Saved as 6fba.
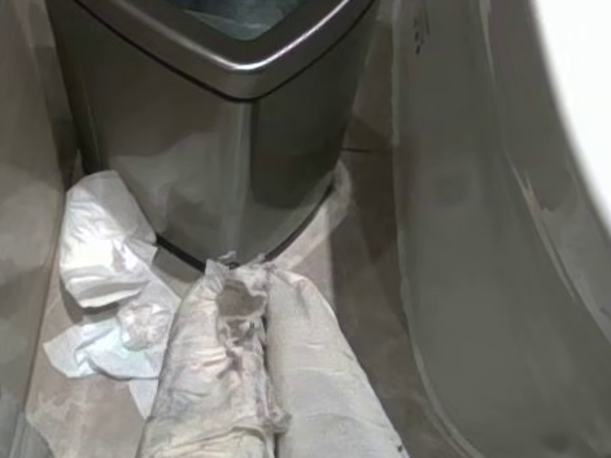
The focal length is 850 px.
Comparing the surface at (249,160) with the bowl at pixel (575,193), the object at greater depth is the surface at (249,160).
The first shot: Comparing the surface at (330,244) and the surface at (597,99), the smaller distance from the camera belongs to the surface at (597,99).
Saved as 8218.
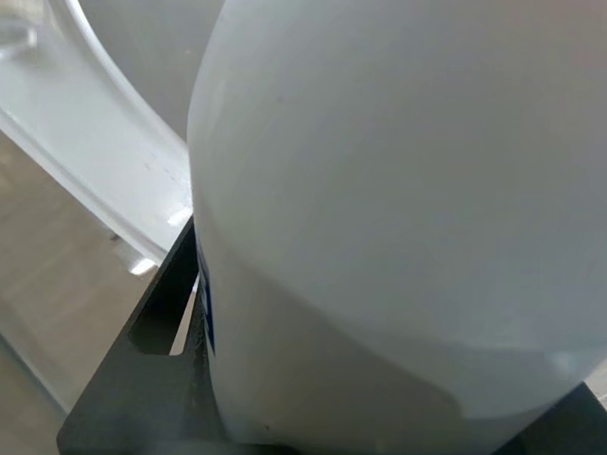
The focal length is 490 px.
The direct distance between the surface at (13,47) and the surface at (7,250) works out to 12.2 cm.
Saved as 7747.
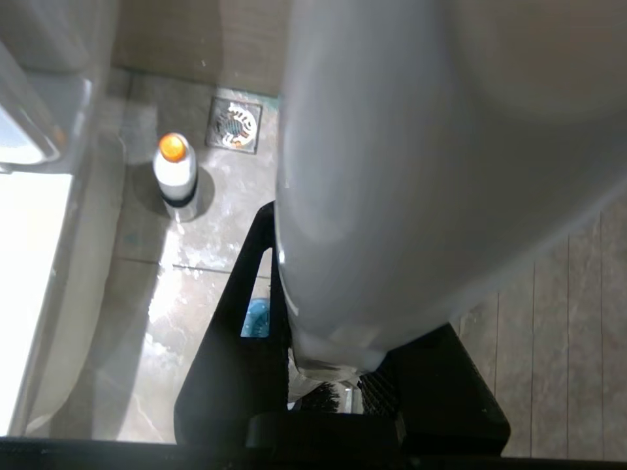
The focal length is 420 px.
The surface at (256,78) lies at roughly 81.1 cm from the camera.
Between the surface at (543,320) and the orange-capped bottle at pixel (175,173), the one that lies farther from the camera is the surface at (543,320).
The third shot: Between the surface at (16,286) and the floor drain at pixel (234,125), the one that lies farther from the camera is the floor drain at pixel (234,125).
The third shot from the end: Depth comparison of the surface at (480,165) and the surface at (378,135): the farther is the surface at (378,135).
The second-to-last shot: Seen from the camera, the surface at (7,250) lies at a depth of 29.6 cm.
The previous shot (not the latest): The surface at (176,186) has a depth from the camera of 28.6 cm.
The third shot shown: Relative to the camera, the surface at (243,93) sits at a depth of 87.1 cm.
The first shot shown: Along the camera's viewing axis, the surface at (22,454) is 35.6 cm out.
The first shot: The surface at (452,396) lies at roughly 72.6 cm from the camera.
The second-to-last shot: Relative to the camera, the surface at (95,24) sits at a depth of 25.6 cm.
